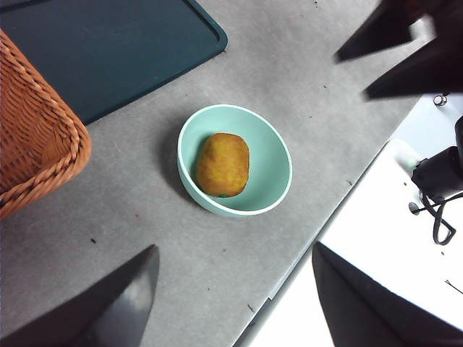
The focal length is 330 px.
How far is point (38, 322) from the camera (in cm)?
7.4
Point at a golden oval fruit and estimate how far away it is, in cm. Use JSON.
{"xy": [222, 170], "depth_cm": 31.8}
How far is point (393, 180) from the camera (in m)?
0.471
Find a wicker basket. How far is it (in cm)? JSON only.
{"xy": [45, 144], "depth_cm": 27.8}
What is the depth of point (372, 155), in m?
0.481
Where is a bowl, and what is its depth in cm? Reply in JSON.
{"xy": [270, 168], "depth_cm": 36.1}
